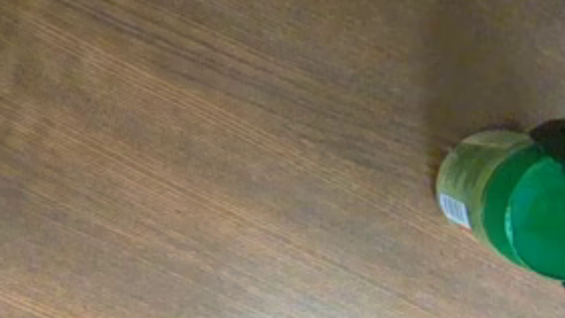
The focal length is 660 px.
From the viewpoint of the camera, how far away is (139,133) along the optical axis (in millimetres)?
385

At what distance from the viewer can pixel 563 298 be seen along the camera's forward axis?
0.44 m

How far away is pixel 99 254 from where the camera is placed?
390 mm

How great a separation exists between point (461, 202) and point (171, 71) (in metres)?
0.18

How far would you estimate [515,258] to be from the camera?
0.34m

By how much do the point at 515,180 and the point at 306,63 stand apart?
131 millimetres

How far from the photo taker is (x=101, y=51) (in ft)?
1.23

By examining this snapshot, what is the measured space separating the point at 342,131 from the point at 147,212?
0.417 feet

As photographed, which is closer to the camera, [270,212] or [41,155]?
[41,155]

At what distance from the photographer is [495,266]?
1.421 ft

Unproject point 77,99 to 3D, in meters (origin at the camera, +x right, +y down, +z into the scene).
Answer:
(-0.123, -0.035, 0.375)

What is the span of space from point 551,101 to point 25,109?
0.32m

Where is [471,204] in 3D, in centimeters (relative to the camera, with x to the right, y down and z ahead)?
(9.6, 2.4, 36.6)

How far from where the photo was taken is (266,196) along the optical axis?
1.322ft

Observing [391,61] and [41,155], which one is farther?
[391,61]

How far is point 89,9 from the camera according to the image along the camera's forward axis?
370 millimetres

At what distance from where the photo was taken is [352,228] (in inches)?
16.34

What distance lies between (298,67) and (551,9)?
0.500ft

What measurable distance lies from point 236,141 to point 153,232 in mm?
75

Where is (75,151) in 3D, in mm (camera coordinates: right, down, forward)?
(-125, -4, 379)

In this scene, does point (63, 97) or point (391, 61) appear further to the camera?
point (391, 61)
